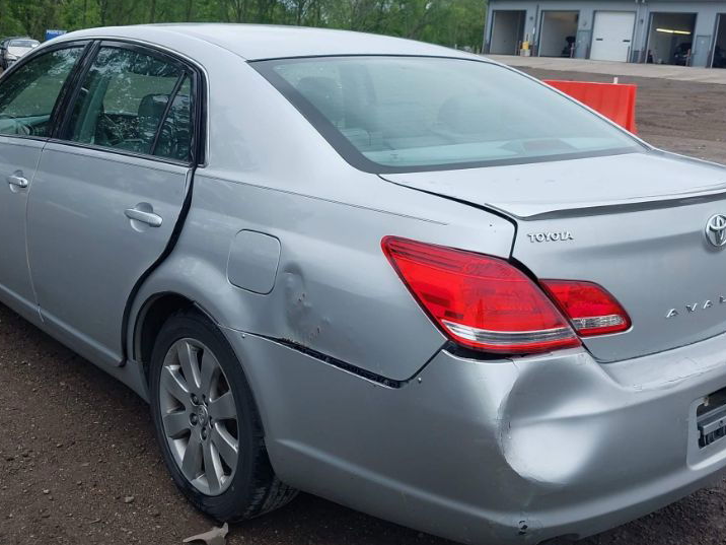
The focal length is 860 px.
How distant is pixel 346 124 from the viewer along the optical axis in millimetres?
2849

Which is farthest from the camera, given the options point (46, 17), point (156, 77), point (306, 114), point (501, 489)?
point (46, 17)

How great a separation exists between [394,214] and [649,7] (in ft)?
184

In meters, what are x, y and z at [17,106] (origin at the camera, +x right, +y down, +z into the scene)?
(-1.75, -0.84, 4.34)

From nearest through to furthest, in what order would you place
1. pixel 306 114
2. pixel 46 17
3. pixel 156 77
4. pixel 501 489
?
pixel 501 489 → pixel 306 114 → pixel 156 77 → pixel 46 17

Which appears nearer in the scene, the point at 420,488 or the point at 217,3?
the point at 420,488

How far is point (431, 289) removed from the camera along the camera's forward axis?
86.7 inches

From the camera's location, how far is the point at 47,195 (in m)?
3.70

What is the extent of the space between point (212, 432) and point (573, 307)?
1.35 metres

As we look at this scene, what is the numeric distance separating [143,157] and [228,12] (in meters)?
67.1

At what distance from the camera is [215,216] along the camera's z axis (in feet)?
9.20

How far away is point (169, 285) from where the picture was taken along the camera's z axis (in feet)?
9.55

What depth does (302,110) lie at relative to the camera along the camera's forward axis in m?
2.83

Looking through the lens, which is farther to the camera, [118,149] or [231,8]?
[231,8]

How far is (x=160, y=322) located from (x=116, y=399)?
104 cm

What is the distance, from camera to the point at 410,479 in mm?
2305

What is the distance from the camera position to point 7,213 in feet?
13.3

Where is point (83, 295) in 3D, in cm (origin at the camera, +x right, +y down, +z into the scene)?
(-113, 9, 349)

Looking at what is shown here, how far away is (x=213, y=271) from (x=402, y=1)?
75351 mm

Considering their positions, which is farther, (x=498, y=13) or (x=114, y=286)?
(x=498, y=13)

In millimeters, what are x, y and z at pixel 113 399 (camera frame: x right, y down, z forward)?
(-1166, 591, 4019)

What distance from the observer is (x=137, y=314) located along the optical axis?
3.15 m

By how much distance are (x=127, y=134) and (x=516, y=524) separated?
7.12 ft
